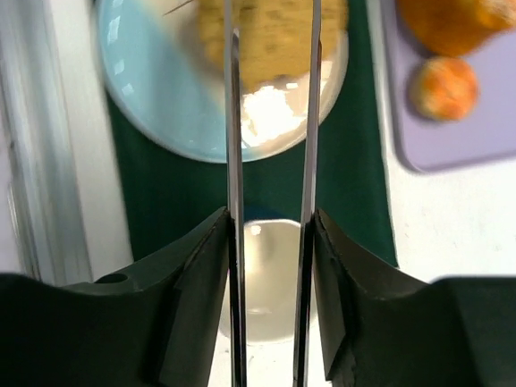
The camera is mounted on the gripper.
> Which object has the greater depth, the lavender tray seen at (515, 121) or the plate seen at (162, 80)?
The lavender tray sits farther back.
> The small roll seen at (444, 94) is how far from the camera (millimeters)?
Looks like 338 mm.
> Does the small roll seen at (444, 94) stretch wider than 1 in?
yes
